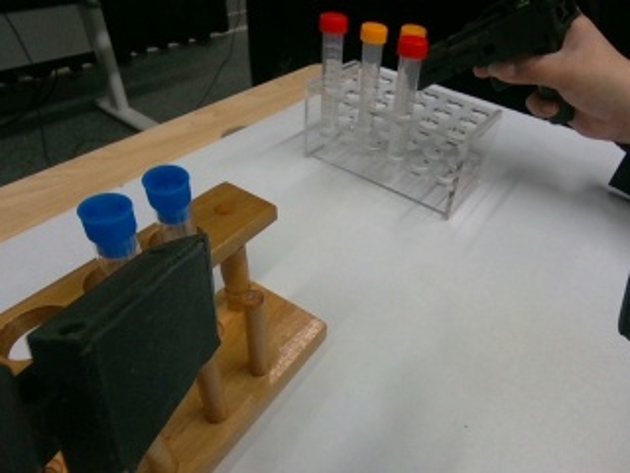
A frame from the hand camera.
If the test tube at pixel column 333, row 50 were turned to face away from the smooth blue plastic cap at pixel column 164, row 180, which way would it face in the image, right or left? right
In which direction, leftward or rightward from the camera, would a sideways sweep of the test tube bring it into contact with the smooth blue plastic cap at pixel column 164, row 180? leftward
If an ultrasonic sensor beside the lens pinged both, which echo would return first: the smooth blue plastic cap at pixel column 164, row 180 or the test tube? the smooth blue plastic cap
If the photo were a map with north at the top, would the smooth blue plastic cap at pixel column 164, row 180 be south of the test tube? yes
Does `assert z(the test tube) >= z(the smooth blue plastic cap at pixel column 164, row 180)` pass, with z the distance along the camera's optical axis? yes
